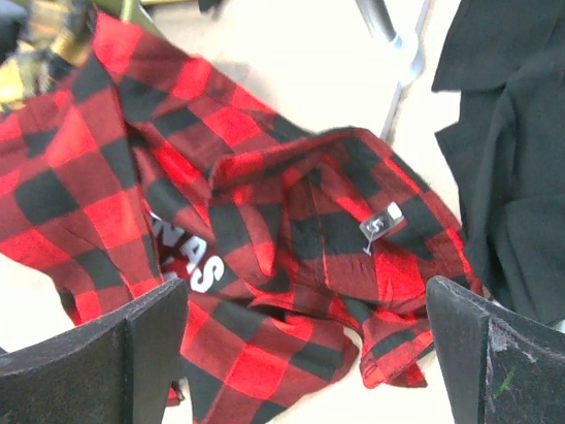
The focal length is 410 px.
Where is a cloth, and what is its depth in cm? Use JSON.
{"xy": [147, 132], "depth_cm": 32.7}
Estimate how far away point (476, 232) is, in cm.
28.4
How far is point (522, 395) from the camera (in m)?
0.08
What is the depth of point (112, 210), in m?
0.34
